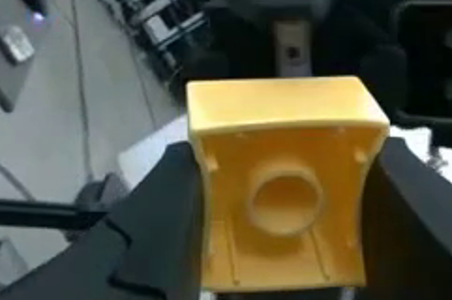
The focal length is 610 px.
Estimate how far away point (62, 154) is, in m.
3.486
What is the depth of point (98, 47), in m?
5.094
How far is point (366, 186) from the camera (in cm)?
8.5
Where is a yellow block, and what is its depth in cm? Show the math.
Location: (287, 132)
Opposite edges: (286, 80), (294, 288)
Apparent span = √((294 − 286)² + (288 − 80)²) = 208 px
Real span ≈ 3.5 cm
Depth = focal length × real span ÷ apparent span = 610 × 3.5 ÷ 208 = 10.3 cm
